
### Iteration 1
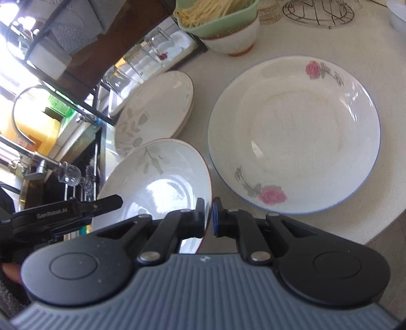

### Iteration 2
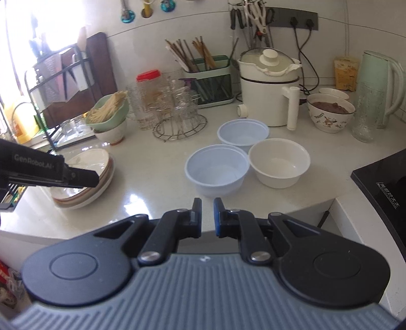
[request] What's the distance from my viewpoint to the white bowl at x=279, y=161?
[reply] 37.8 cm
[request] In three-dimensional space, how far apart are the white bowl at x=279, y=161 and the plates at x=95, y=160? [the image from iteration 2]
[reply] 46.3 cm
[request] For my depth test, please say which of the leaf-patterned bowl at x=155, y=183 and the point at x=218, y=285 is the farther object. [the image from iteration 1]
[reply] the leaf-patterned bowl at x=155, y=183
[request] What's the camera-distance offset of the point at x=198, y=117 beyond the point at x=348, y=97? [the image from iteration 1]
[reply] 13.9 cm
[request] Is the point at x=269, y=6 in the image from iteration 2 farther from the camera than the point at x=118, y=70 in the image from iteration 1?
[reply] yep
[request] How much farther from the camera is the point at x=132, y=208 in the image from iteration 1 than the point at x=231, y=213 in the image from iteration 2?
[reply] 11.4 cm
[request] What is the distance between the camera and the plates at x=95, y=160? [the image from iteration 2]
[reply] 44.9 cm
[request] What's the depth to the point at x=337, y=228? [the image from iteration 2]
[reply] 28.3 cm
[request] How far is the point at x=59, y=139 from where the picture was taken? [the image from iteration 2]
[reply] 65.5 cm
